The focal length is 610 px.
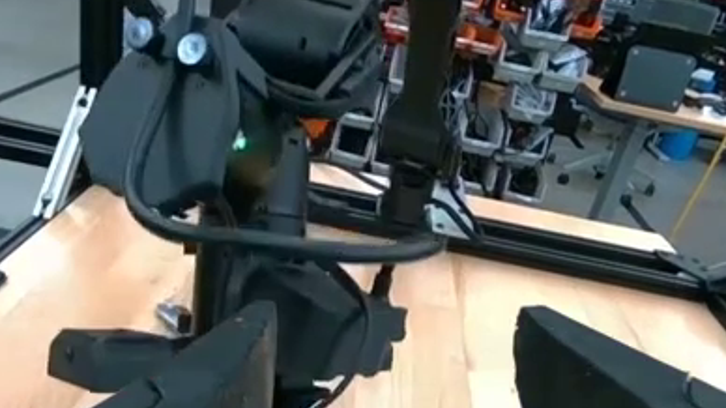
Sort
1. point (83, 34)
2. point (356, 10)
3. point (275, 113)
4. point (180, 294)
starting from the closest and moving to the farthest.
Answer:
point (275, 113), point (356, 10), point (180, 294), point (83, 34)

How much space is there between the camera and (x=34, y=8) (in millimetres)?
4282

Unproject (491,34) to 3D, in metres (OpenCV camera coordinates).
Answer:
(0.437, -0.581, 2.116)

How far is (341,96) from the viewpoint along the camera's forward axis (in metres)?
0.289

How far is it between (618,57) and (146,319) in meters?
2.036

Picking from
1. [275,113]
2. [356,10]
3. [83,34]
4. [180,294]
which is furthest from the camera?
[83,34]

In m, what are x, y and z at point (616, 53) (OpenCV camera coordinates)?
(0.866, -0.516, 2.125)

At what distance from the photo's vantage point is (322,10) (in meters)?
0.301

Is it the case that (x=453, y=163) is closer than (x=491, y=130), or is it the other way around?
(x=453, y=163)

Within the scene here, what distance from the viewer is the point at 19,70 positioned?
315.3cm

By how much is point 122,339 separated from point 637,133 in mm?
2391

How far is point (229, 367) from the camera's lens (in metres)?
0.076

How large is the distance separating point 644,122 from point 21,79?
115.30 inches

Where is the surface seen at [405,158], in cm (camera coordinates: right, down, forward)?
(4.4, -4.9, 65.9)

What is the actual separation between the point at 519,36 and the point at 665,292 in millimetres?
1524

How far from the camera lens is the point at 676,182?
3.709m

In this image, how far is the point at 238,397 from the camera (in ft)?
0.252

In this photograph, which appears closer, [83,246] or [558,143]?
[83,246]

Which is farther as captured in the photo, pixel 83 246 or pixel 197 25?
pixel 83 246

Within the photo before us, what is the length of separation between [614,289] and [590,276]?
0.096 feet

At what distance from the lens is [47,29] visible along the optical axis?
12.906 feet

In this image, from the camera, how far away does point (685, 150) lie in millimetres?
4069

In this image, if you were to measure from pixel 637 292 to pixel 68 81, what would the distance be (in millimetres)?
3270
